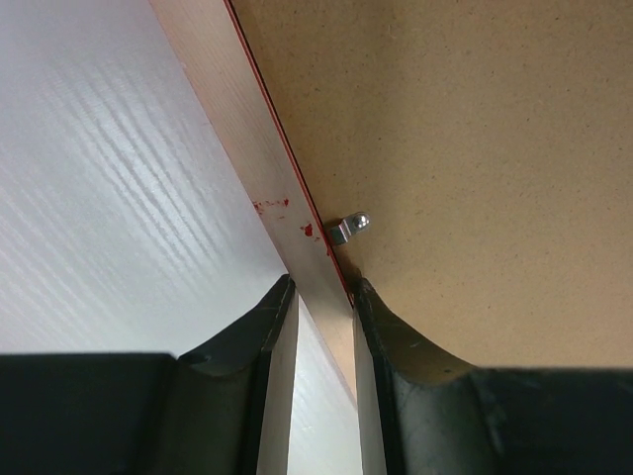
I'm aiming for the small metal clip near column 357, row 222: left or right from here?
right
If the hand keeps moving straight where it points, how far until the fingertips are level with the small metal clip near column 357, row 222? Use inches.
0.5
